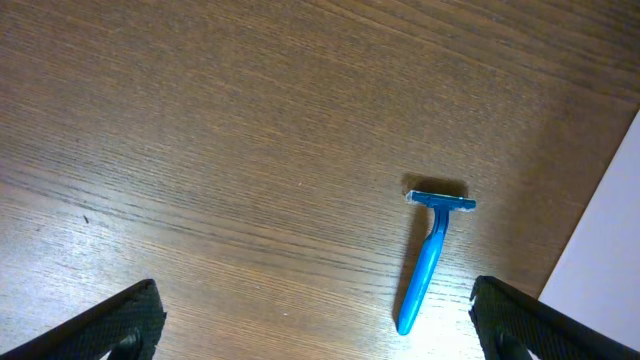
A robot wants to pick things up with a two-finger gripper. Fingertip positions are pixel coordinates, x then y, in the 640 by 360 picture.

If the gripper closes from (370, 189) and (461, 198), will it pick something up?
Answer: No

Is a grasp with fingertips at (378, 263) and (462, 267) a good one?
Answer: Yes

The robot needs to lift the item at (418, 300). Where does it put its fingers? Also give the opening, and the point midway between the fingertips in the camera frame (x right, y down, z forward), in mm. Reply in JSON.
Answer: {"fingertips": [[394, 266], [445, 266]], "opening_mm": 36, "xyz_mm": [69, 60, 226]}

